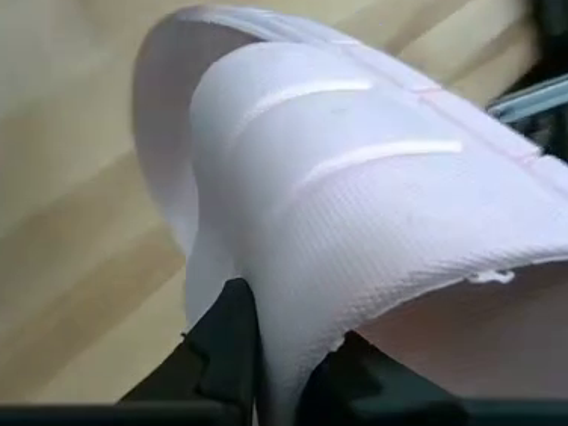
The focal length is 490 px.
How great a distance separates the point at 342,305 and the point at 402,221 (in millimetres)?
18

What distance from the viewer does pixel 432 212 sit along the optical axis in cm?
8.6

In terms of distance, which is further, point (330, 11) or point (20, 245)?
point (330, 11)

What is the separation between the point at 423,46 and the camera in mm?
416

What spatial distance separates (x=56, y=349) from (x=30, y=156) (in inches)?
4.01

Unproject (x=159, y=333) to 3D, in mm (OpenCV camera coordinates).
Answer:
(-74, 71, 282)

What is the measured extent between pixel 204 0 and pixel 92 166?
4.58 inches

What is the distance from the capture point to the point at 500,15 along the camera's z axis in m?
0.49

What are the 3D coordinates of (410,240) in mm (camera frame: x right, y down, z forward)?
(20, 4, 81)

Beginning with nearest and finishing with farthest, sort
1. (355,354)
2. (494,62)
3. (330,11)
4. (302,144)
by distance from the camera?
1. (355,354)
2. (302,144)
3. (330,11)
4. (494,62)

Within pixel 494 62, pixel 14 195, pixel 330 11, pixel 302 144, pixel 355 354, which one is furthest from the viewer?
pixel 494 62

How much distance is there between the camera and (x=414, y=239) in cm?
8.1

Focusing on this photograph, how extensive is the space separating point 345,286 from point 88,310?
212mm

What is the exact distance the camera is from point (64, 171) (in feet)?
0.77

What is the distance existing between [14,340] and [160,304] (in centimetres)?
8.2

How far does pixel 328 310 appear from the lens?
0.08m

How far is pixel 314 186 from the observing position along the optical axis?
95mm

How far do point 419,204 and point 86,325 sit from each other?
0.22m

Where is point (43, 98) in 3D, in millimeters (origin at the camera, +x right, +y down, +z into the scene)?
(-117, -56, 224)

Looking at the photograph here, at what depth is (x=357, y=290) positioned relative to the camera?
0.08 metres

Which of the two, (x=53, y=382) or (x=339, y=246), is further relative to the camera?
(x=53, y=382)

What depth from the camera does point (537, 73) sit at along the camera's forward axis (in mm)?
536

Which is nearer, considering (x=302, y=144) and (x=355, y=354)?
(x=355, y=354)
